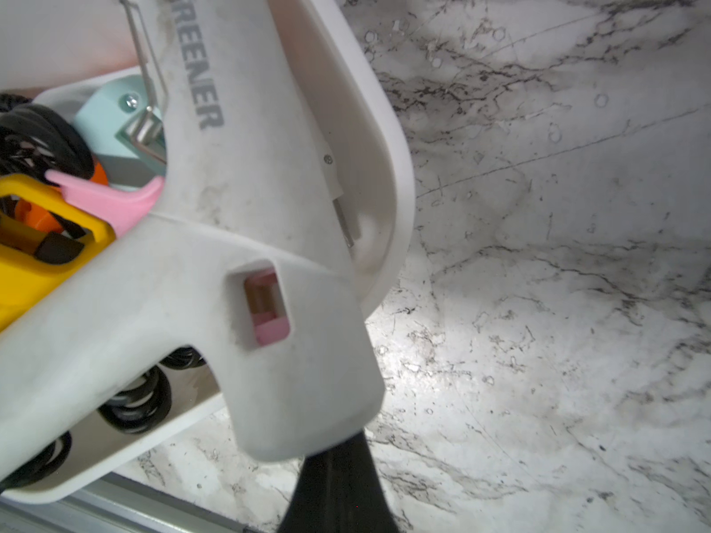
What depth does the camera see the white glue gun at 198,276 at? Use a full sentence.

The white glue gun at 198,276 is at a depth of 0.068 metres.

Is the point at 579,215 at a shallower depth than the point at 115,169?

no

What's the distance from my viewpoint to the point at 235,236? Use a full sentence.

The point at 235,236 lies at roughly 0.067 metres from the camera.

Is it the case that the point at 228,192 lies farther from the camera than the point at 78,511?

no

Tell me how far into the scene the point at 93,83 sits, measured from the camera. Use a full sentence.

The distance between the lens and the point at 93,83 is 0.116 metres.

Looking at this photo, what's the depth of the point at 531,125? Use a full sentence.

The point at 531,125 appears at a camera distance of 0.145 metres.

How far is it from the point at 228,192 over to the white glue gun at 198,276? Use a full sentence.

The white glue gun at 198,276 lies at a distance from the point at 228,192 of about 0.020 metres.

